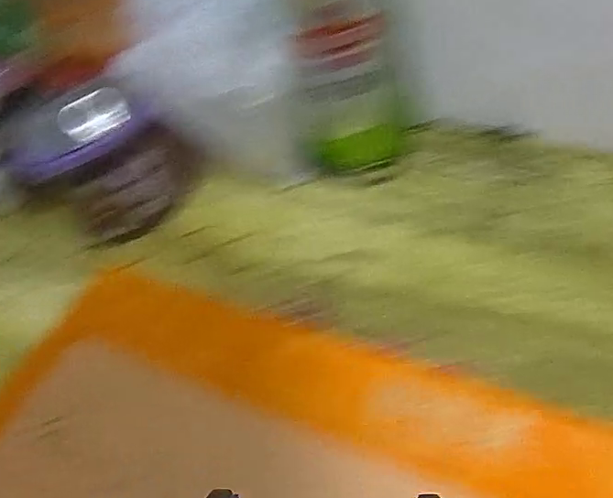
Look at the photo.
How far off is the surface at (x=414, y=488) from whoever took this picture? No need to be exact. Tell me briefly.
22 cm.
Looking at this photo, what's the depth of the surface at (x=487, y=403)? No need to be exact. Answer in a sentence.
It's about 23 cm away.
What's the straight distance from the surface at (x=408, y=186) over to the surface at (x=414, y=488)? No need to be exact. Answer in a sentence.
I get 23 cm.
